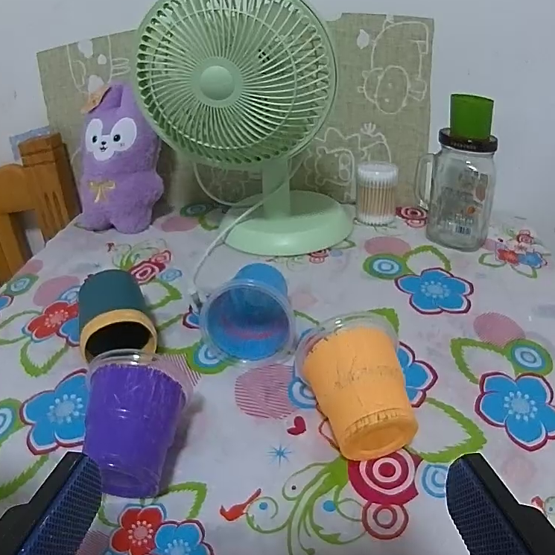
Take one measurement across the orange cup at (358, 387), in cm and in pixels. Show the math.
True span ≈ 6.1 cm
Edge pixels: (314, 398), (404, 376)
Span in pixels = √((404 - 314)² + (398 - 376)²) = 93 px
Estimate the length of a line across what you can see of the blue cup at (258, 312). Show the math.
True span ≈ 7.5 cm
Edge pixels: (205, 330), (288, 303)
Span in pixels = √((288 - 205)² + (330 - 303)²) = 87 px
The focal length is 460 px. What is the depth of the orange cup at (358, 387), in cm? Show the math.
Depth = focal length · true span / span in pixels = 460 · 6.1 / 93 = 30.2 cm
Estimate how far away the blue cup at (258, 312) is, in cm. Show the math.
Depth = focal length · true span / span in pixels = 460 · 7.5 / 87 = 39.7 cm
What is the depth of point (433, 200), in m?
0.522
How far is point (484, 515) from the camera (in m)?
0.091
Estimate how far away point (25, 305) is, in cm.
49.1
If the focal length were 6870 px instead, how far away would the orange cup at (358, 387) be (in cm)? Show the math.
Depth = focal length · true span / span in pixels = 6870 · 6.1 / 93 = 450.6 cm
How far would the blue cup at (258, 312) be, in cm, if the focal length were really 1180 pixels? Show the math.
Depth = focal length · true span / span in pixels = 1180 · 7.5 / 87 = 101.7 cm
